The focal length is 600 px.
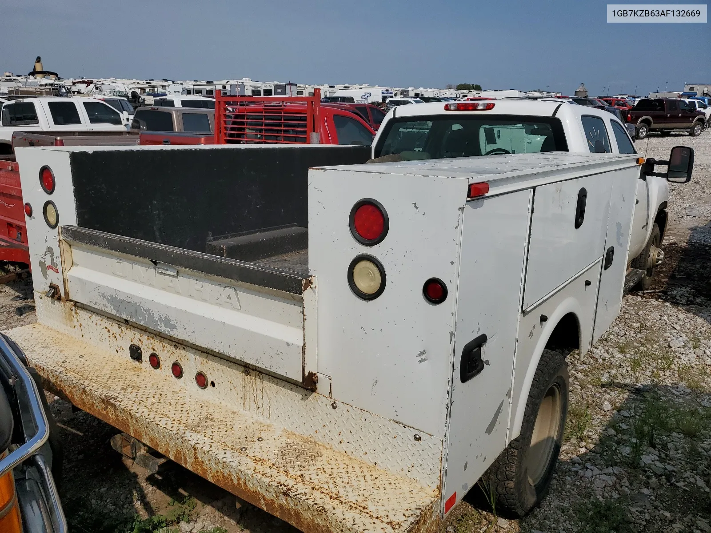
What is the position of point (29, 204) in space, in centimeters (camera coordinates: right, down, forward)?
(-172, -33, 320)

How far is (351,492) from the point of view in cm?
201

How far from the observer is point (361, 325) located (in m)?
2.08

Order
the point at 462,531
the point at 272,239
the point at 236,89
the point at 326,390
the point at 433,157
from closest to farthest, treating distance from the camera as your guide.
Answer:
the point at 326,390
the point at 462,531
the point at 272,239
the point at 433,157
the point at 236,89

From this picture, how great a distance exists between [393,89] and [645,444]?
162ft

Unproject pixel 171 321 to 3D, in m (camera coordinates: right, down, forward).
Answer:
(-0.81, 0.24, 2.66)

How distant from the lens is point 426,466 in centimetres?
202

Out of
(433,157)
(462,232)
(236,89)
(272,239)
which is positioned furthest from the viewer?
(236,89)

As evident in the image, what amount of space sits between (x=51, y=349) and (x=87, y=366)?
1.00 feet

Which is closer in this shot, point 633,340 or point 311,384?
point 311,384

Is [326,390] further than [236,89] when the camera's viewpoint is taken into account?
No

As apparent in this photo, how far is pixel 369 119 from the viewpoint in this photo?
562 inches

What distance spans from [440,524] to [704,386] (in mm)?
3563

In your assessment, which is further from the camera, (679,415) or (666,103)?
(666,103)

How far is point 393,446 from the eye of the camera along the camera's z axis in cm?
208

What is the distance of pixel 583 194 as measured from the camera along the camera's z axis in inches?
114

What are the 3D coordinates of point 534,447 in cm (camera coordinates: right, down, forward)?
(91, 93, 309)

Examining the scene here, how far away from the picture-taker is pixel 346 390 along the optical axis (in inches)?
85.5

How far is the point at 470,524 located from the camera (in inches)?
117

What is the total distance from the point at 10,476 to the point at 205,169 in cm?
225

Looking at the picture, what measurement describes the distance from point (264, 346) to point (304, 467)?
0.48 m

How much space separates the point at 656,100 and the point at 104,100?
2759 centimetres

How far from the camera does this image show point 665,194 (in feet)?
21.6
